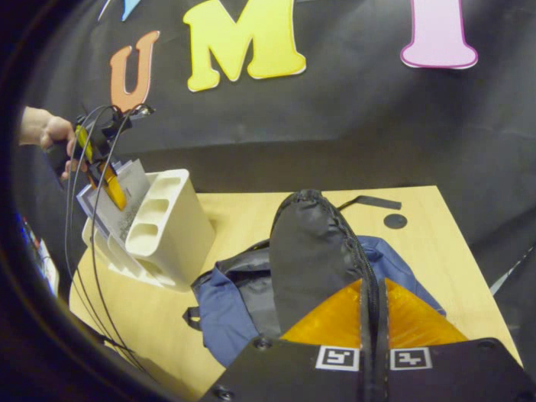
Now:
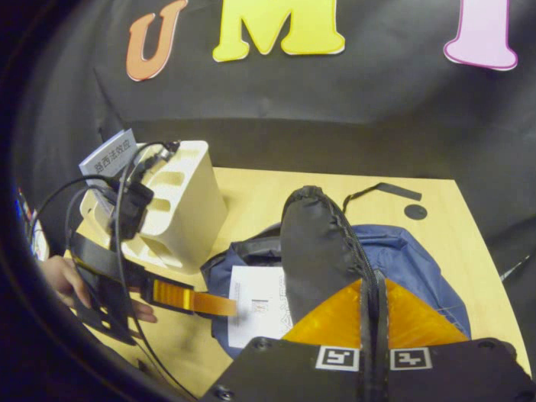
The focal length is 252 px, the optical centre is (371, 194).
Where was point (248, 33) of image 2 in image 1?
[217, 62]
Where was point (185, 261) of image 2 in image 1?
[177, 280]
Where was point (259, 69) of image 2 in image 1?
[231, 95]
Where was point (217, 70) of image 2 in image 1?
[193, 100]
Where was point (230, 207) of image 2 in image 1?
[217, 229]
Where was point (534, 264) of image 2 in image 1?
[532, 261]
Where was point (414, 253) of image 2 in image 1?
[390, 265]
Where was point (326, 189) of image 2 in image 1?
hidden
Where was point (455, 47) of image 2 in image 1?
[411, 52]
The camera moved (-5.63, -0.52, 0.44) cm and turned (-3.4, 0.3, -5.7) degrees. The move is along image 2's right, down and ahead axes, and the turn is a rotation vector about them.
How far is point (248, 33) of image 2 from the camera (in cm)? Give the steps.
Same point in image 1: (217, 62)
Lens distortion: too large to triangulate
Estimated depth ≈ 43.4 cm
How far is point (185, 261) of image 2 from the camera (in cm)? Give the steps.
Same point in image 1: (177, 280)
Lens distortion: too large to triangulate
Estimated depth ≈ 36.2 cm
